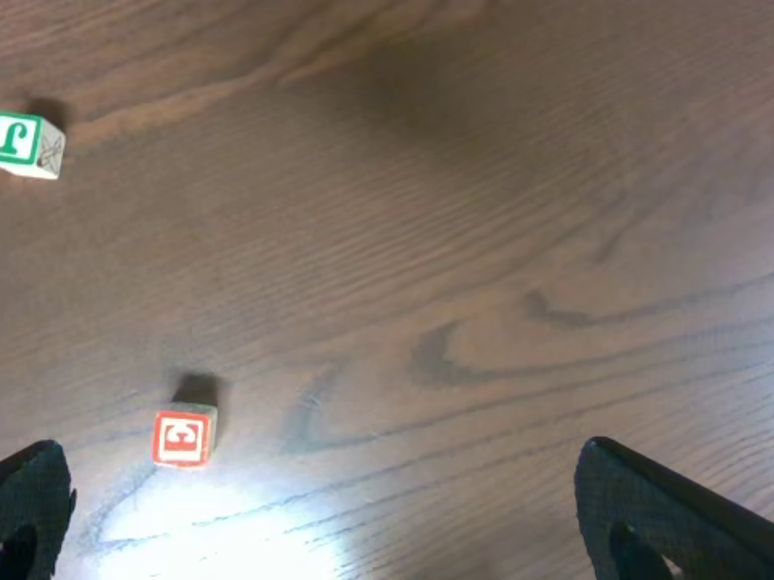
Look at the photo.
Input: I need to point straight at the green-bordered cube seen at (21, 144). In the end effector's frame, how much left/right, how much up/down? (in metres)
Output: left: 0.170m and up: 0.023m
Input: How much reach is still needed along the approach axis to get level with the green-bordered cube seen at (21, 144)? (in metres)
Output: 0.231m
